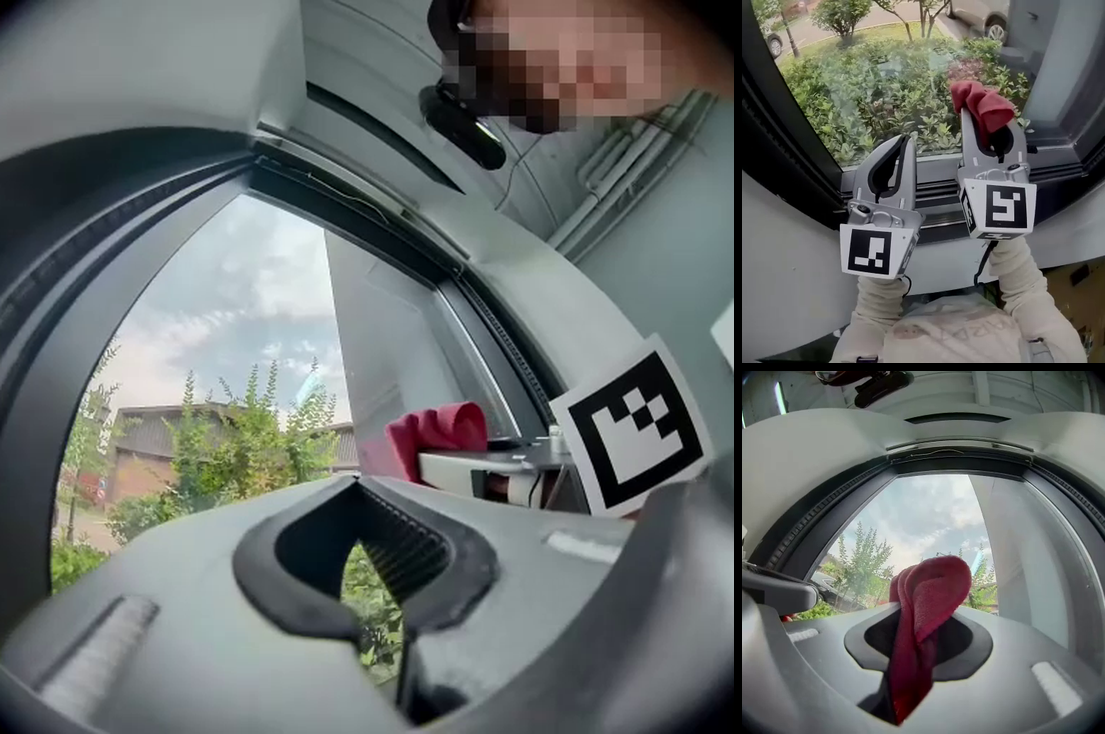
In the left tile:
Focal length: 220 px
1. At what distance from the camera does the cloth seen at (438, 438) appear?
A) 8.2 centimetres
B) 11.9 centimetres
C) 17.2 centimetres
C
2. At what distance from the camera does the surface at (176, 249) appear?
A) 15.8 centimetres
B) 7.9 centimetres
A
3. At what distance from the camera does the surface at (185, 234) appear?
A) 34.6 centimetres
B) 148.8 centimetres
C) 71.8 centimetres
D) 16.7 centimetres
D
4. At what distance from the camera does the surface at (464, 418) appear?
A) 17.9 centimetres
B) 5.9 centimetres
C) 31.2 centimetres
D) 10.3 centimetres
A
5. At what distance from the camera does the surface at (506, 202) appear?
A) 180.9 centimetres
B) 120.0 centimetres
B
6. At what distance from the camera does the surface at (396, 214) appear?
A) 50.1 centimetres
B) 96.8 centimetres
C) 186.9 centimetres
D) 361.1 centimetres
A
